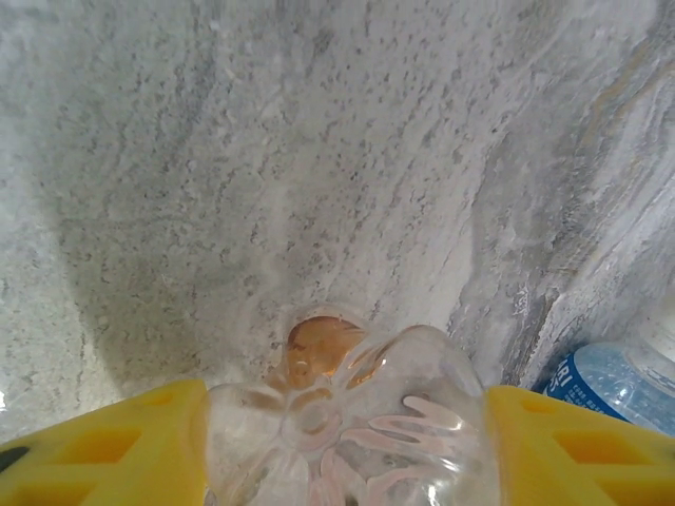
How far does point (532, 402) sit from point (614, 259)? [centimeters]
Answer: about 10.4 centimetres
Point (614, 259) further away than point (378, 84)?
Answer: yes
Which is nearer to us in this shot, point (532, 402) or point (595, 41)?
Answer: point (532, 402)
What distance is point (147, 103) from the camera at? [centimeters]
Answer: about 6.8 centimetres
Please tell me the depth of point (271, 127) as seen from the camera. [centimeters]
Answer: about 7.9 centimetres
is the camera less than 7 centimetres away from point (398, 80)
Answer: no
